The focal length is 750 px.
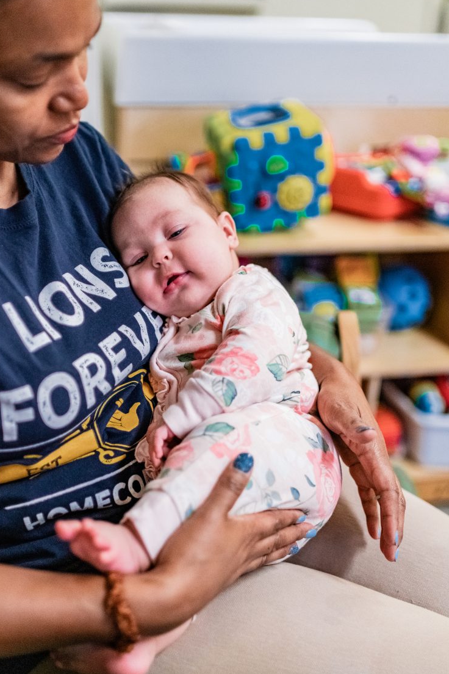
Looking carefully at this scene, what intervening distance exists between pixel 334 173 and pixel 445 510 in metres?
0.98

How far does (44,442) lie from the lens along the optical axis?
782 millimetres

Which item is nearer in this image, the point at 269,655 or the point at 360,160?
the point at 269,655

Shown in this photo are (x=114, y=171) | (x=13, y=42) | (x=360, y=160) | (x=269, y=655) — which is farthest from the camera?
(x=360, y=160)

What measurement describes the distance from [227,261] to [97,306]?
9.5 inches

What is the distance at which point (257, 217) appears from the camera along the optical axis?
5.76 ft

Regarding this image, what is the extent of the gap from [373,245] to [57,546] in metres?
1.21

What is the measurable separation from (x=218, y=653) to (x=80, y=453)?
0.26 metres

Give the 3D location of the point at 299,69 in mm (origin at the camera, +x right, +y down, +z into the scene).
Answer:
(189, -673, 1908)

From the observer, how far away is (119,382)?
90 centimetres

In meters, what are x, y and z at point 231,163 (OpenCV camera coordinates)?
(0.02, -0.39, 1.67)

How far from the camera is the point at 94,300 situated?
876mm

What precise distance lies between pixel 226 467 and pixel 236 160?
3.44ft

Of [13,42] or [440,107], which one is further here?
[440,107]

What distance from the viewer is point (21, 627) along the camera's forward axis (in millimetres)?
656

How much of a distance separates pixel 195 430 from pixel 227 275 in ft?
0.96

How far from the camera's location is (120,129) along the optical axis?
1.88 meters

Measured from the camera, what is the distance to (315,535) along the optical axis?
1004 mm

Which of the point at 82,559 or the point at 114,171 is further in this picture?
the point at 114,171

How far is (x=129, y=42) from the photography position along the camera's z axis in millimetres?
1754

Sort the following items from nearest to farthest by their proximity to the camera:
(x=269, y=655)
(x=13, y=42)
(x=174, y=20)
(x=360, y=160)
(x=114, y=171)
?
(x=13, y=42)
(x=269, y=655)
(x=114, y=171)
(x=360, y=160)
(x=174, y=20)

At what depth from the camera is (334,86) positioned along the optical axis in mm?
1960

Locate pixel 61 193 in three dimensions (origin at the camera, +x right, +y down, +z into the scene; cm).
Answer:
(-21, -18, 95)
